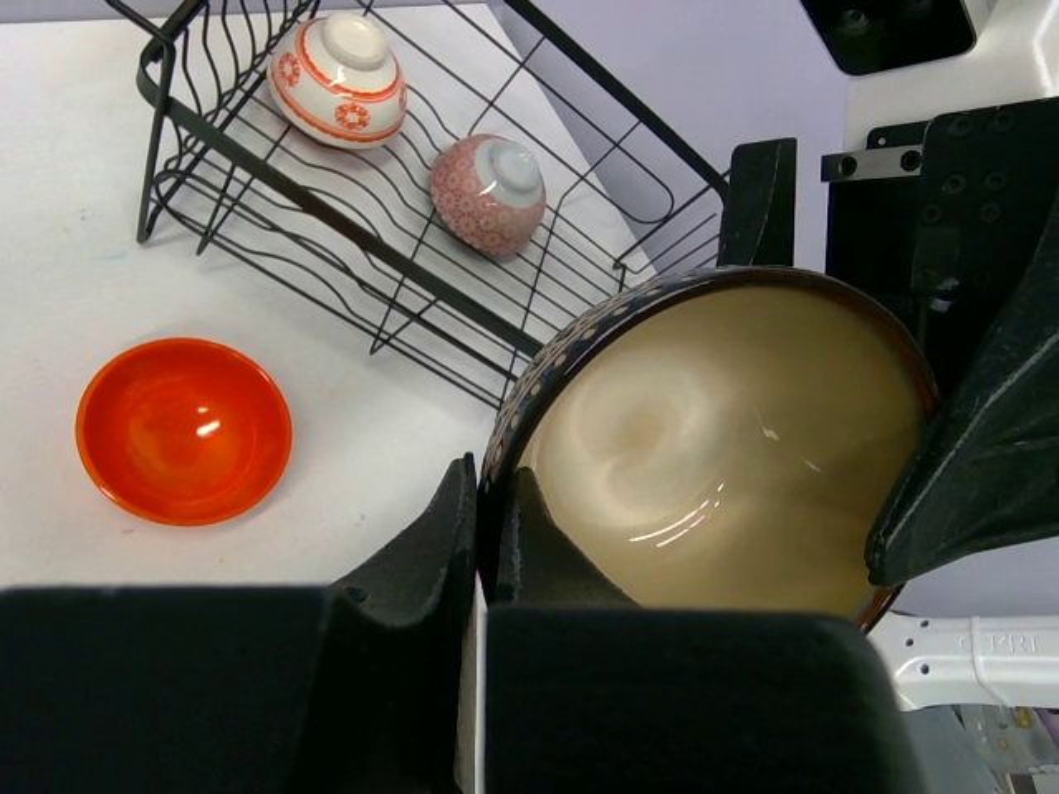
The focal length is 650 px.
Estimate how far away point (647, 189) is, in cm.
74.0
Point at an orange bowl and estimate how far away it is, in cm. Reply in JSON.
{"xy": [184, 430], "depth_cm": 39.2}
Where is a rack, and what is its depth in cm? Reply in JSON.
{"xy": [333, 217], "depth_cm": 36.0}
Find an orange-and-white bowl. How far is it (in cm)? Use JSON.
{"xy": [335, 78], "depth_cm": 49.1}
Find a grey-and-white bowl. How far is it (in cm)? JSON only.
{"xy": [488, 189], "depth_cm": 55.2}
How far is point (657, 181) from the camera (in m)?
0.67
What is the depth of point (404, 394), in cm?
51.9
